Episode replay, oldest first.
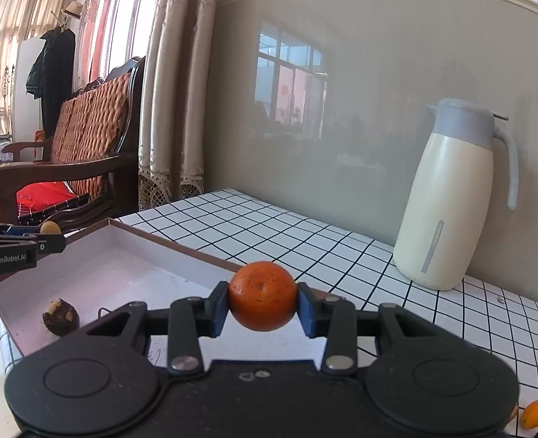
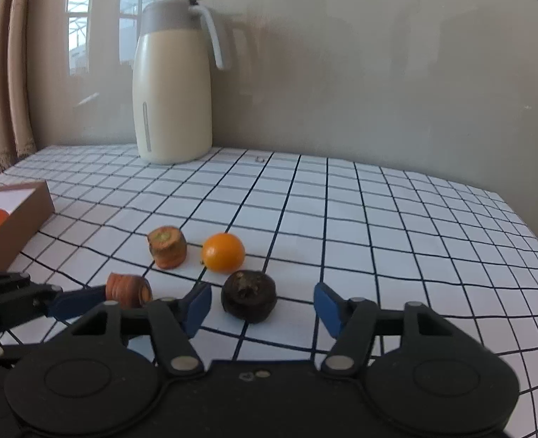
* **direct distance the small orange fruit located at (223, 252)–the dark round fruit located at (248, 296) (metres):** 0.05
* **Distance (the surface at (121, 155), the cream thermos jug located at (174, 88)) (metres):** 0.20
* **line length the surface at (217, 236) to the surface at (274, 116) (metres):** 0.32
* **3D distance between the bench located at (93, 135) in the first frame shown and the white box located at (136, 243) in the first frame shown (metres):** 0.83
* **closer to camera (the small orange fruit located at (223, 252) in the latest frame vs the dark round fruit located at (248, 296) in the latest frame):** dark round fruit
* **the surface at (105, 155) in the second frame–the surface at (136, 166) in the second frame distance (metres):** 0.13
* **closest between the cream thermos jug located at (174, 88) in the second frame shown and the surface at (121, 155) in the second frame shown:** cream thermos jug located at (174, 88) in the second frame shown
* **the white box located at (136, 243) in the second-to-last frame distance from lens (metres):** 0.32
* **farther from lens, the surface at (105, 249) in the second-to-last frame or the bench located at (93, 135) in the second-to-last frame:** bench located at (93, 135) in the second-to-last frame
